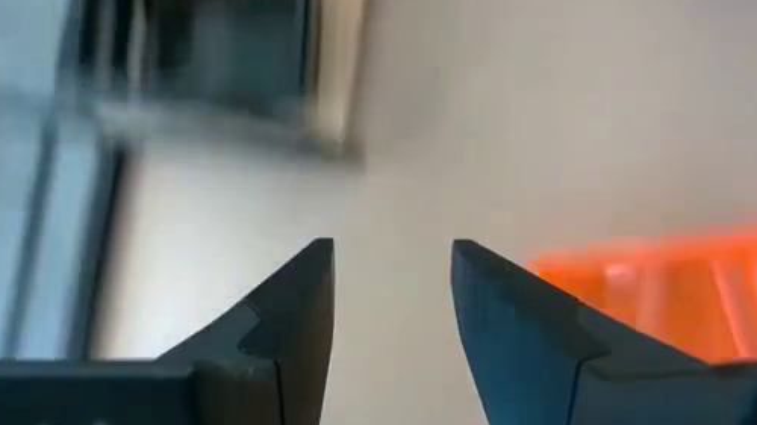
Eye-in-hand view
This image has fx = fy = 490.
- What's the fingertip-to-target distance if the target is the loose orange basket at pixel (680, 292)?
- 278 mm
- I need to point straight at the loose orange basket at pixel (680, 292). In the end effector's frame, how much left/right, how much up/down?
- right 194 mm and down 116 mm
